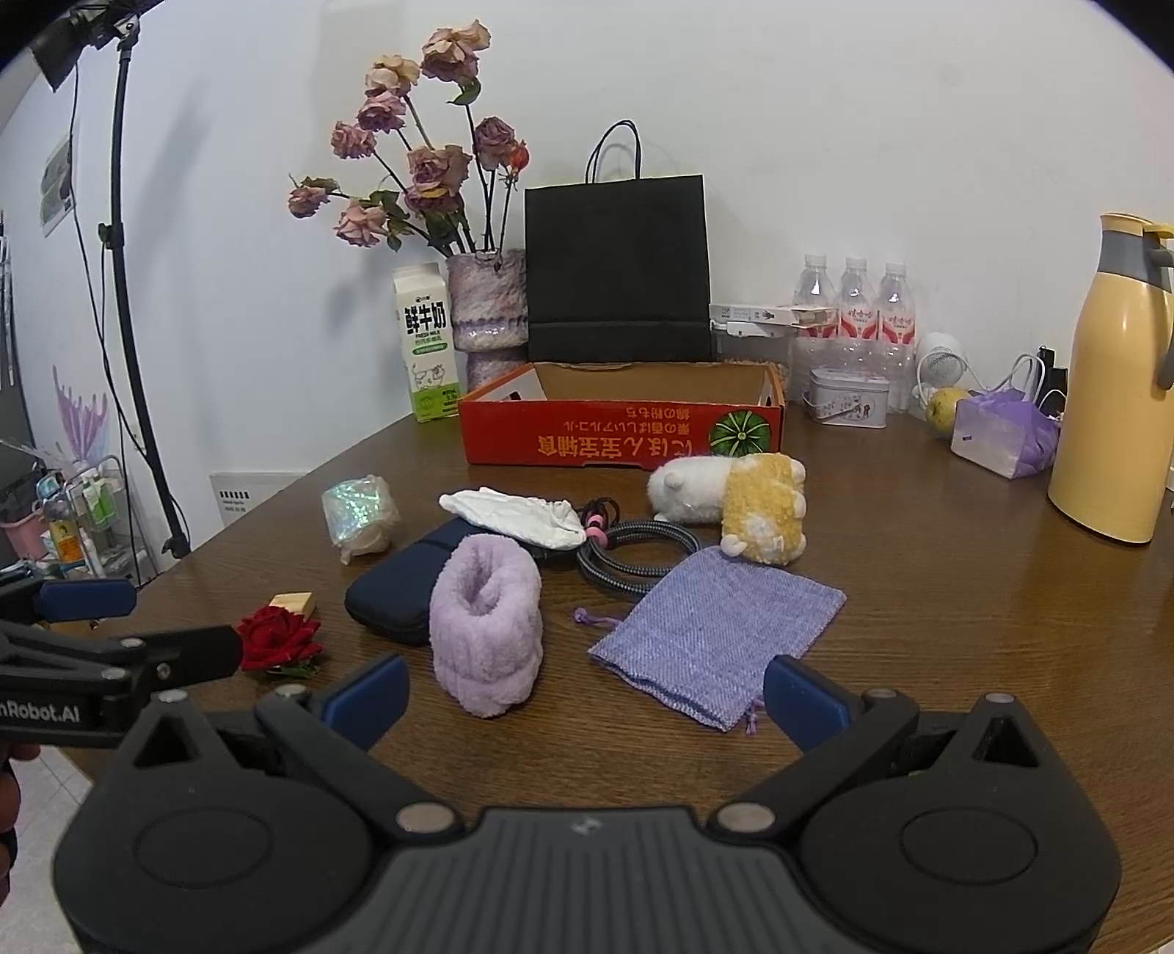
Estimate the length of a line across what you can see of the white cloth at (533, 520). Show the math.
True size ≈ 10.5 cm
Edges: (439, 505), (584, 529)
Size in pixels = sqrt((584 - 439)^2 + (529 - 505)^2) = 147 px
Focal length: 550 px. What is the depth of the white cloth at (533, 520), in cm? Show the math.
Depth = focal length * true size / size in pixels = 550 * 10.5 / 147 = 39.3 cm
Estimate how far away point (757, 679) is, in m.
0.253
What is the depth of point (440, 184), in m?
0.568
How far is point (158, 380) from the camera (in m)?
1.091
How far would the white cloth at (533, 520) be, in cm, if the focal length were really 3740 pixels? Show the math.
Depth = focal length * true size / size in pixels = 3740 * 10.5 / 147 = 267.1 cm
